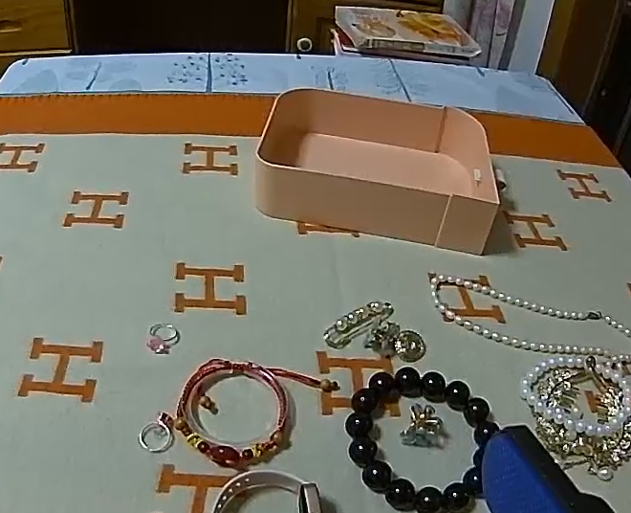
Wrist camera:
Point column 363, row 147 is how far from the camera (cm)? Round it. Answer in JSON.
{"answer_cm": 52}
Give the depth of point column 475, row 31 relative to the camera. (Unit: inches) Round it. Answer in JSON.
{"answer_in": 50}
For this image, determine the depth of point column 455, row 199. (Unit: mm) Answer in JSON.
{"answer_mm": 403}
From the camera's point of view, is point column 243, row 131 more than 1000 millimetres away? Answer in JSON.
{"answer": false}
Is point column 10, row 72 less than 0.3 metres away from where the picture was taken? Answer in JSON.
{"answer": false}
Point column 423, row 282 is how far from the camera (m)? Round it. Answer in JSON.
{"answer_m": 0.40}
